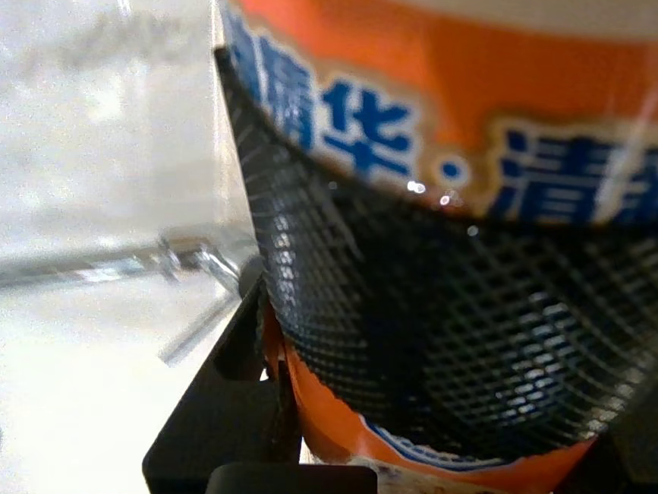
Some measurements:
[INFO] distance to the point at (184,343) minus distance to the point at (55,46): 0.12 m.
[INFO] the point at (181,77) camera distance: 0.44 m.
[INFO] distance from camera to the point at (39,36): 0.38 m.
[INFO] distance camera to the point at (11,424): 0.46 m.
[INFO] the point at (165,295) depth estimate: 0.49 m.
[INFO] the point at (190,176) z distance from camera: 0.47 m.
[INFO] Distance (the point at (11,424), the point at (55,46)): 0.32 m.
